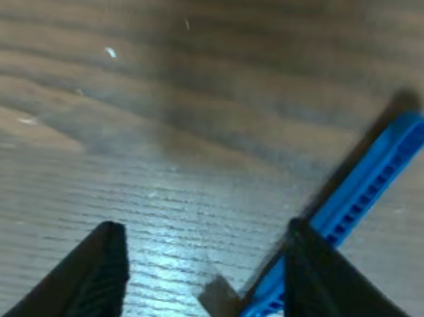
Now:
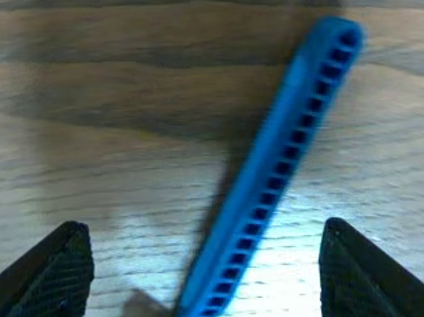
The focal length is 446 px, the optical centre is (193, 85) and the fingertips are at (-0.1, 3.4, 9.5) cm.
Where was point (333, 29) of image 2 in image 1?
[414, 122]
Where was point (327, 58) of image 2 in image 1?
[405, 140]
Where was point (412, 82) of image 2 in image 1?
out of view
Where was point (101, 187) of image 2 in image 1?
[215, 192]
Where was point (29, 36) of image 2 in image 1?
[193, 72]
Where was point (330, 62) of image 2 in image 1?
[406, 143]
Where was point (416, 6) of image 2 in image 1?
out of view
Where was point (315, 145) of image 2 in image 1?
[380, 200]
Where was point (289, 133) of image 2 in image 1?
[366, 186]
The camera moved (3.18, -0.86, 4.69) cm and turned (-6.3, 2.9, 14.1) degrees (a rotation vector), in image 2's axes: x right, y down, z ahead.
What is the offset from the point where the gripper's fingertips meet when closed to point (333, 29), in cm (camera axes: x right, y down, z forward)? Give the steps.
Same point in image 1: (414, 122)
Lens distortion: small
Without the rotation = (414, 122) rotated by (6.3, -2.9, -14.1) degrees = (384, 22)
Shift in x = 384 − 333 = 51 px
Pixels from centre = 384 − 193 = 191 px
Depth = (focal length × move right − pixels from centre × move ahead) / shift = (446 × 3.18 − 191 × 4.69) / 51 = (1418.28 − 895.79) / 51 = 522.49 / 51 = 10.2 cm
Right of the camera = (x − centre x) × depth / focal length = (333 − 193) × 10.2 / 446 = 3.2 cm
Down from the camera = (y − centre y) × depth / focal length = (29 − 85) × 10.2 / 446 = -1.3 cm
Offset = (right, down, depth) − fingertips = (3.2, -1.3, 10.2) − (-0.1, 3.4, 9.5) = (3.3, -4.7, 0.7) cm
Between the fingers? no
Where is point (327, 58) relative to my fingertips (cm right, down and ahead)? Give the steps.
Same point in image 1: (405, 140)
Lens distortion: small
Without the rotation = (405, 140) rotated by (6.3, -2.9, -14.1) degrees = (379, 41)
Shift in x = 379 − 327 = 52 px
Pixels from centre = 379 − 193 = 186 px
Depth = (focal length × move right − pixels from centre × move ahead) / shift = (446 × 3.18 − 186 × 4.69) / 52 = (1418.28 − 872.34) / 52 = 545.94 / 52 = 10.5 cm
Right of the camera = (x − centre x) × depth / focal length = (327 − 193) × 10.5 / 446 = 3.2 cm
Down from the camera = (y − centre y) × depth / focal length = (58 − 85) × 10.5 / 446 = -0.6 cm
Offset = (right, down, depth) − fingertips = (3.2, -0.6, 10.5) − (-0.1, 3.4, 9.5) = (3.3, -4.0, 1.0) cm
Between the fingers? no
